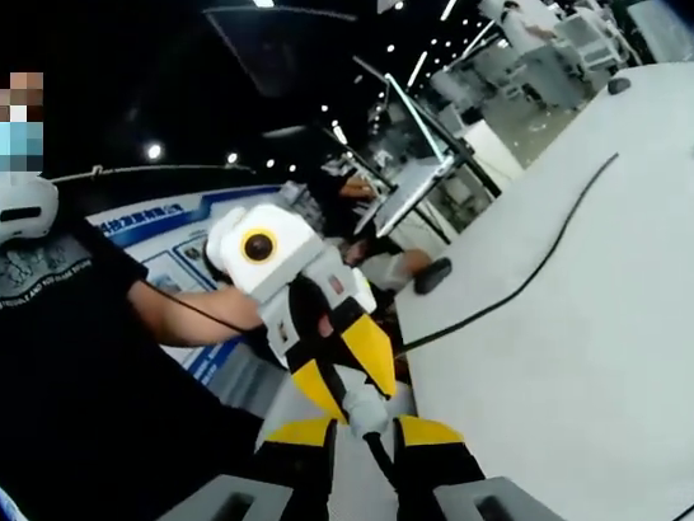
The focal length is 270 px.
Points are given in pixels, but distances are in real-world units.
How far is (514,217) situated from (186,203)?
254.8 cm

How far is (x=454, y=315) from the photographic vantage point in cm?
40.7

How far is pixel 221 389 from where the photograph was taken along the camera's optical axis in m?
1.369

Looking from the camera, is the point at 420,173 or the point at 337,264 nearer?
the point at 337,264

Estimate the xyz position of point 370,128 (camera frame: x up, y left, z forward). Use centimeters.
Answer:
(248.9, -42.2, 462.6)

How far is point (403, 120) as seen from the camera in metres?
0.654

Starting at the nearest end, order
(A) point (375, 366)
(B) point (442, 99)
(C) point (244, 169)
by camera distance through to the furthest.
1. (A) point (375, 366)
2. (C) point (244, 169)
3. (B) point (442, 99)

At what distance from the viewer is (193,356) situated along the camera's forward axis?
1.353 metres

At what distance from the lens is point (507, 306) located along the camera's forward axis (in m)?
0.316

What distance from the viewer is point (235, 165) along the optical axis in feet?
11.109

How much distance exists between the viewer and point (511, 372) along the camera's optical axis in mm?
235

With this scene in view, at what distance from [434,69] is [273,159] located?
135.82 inches

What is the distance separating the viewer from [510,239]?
1.377 ft

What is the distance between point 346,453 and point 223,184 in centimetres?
325.8

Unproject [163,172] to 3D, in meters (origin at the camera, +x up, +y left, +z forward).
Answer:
(0.920, 1.802, 2.102)

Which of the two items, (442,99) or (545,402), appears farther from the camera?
(442,99)

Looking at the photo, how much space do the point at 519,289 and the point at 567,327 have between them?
0.114m

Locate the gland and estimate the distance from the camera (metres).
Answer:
(366, 414), 0.114 metres
